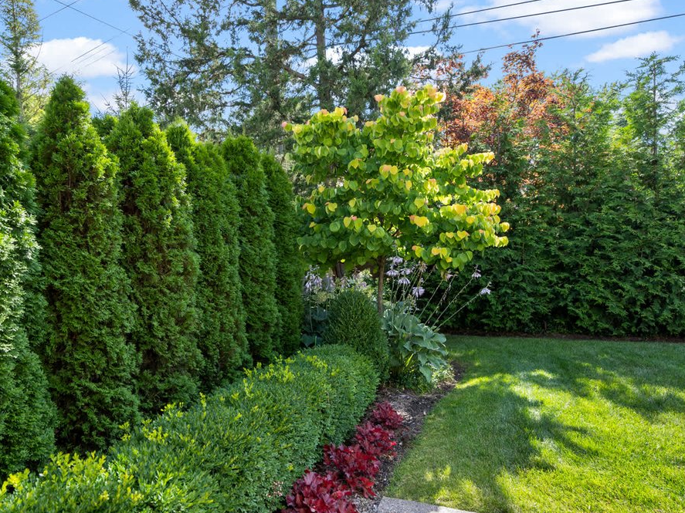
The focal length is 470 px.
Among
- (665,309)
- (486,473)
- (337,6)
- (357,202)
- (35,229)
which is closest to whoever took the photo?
(35,229)

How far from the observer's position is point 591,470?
3224mm

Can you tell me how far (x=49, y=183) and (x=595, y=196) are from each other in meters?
7.50

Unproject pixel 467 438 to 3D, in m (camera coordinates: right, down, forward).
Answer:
(0.98, 1.44, 3.72)

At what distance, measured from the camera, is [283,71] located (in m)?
9.60

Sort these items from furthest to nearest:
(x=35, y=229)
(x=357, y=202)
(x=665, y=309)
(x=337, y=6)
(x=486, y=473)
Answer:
1. (x=337, y=6)
2. (x=665, y=309)
3. (x=357, y=202)
4. (x=486, y=473)
5. (x=35, y=229)

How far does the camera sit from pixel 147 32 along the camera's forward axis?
33.1ft

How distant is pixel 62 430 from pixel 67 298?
79cm

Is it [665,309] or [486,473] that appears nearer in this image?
[486,473]

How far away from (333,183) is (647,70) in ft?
17.0

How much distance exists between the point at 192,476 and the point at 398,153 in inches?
140

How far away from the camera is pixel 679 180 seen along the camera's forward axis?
7178mm

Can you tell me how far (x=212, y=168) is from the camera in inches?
153

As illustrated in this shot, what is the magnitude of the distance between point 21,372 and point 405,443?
9.09 feet

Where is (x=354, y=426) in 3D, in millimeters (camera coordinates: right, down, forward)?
(89, 1332, 3631)

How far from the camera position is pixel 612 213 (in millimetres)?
7315

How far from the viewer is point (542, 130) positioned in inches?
309

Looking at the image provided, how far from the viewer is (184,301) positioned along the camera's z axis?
10.7ft

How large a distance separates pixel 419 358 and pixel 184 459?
3.57 meters

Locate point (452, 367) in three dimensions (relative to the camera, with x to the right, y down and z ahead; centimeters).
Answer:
(136, 140, 592)

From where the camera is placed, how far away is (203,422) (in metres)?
2.30

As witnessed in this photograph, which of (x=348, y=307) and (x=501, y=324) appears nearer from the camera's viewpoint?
(x=348, y=307)
